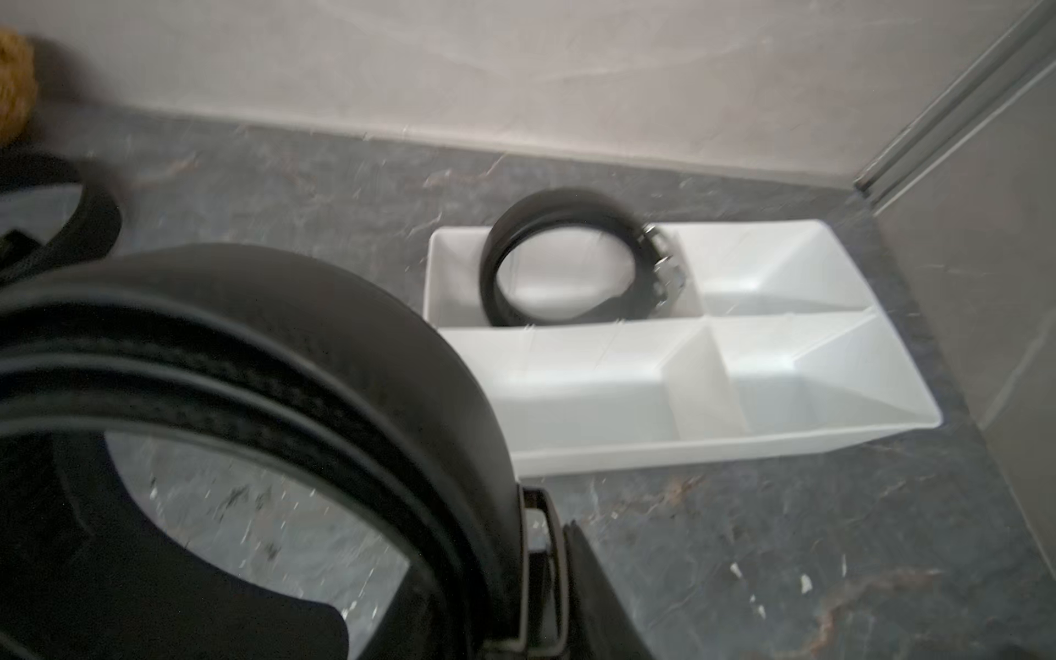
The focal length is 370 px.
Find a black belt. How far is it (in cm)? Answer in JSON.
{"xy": [566, 207], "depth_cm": 25.5}
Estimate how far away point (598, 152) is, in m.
0.444
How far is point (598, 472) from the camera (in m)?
0.278
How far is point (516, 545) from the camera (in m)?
0.074
